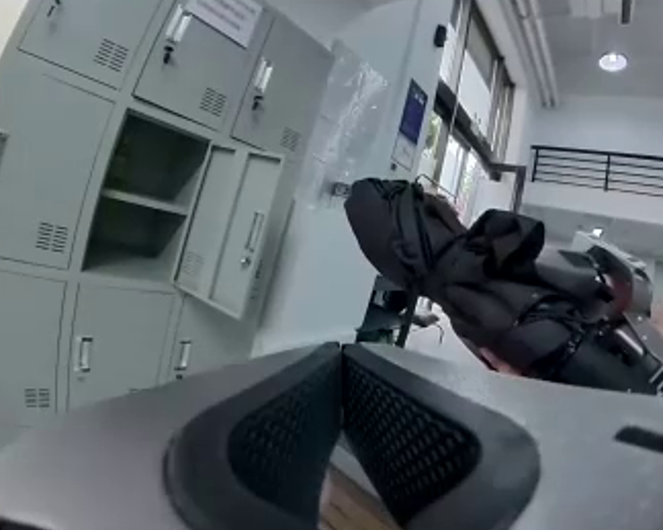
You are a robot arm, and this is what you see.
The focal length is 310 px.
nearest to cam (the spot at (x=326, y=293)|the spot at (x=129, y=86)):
the spot at (x=129, y=86)
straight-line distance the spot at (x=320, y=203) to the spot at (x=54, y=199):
905mm
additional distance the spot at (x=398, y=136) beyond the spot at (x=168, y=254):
1134mm
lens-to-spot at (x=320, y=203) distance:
1233mm
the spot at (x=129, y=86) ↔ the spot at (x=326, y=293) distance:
955mm
